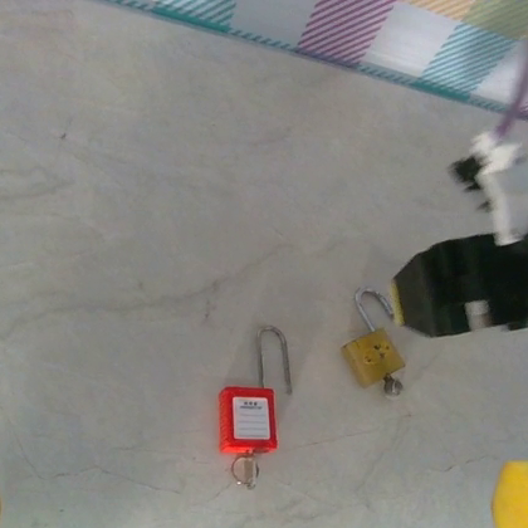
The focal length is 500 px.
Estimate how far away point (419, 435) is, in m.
0.420
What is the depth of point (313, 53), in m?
0.614
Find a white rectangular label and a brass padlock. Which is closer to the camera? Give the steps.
White rectangular label: at (250, 411), depth ≈ 36.0 cm
Brass padlock: at (372, 357), depth ≈ 41.7 cm
Comparison: 36.0 < 41.7
Closer: white rectangular label
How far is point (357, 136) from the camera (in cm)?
55.8
